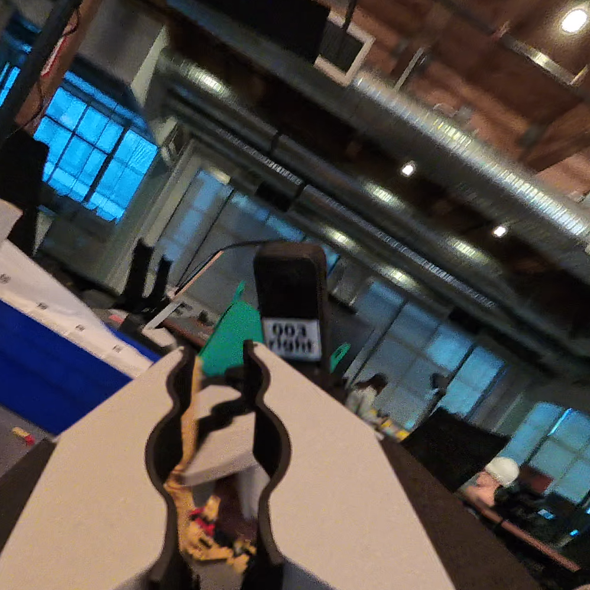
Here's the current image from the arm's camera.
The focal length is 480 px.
1. Please report the distance between the lens and the surface at (x=538, y=144). (in mm) Reply in plain English.
It's 4264 mm away.
2. Please report the distance between the lens and the surface at (x=145, y=359). (in mm) Reply in plain English.
It's 632 mm away.
3. Please report the distance between the lens and the surface at (x=337, y=408). (in mm) Reply in plain English.
It's 104 mm away.
4. Please report the distance between the lens and the surface at (x=198, y=501). (in mm) Reply in plain English.
It's 235 mm away.
